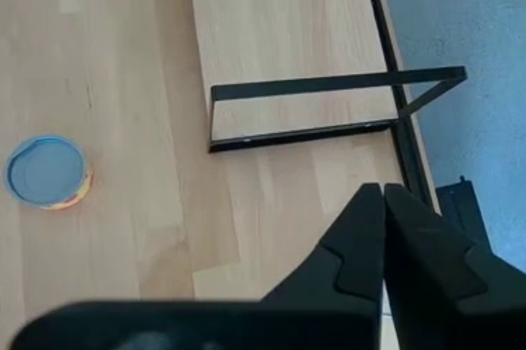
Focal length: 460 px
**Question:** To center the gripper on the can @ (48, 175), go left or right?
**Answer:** left

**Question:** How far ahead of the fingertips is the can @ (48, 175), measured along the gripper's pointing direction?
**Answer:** about 26.3 cm

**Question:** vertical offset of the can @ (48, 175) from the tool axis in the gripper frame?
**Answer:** 12.7 cm down

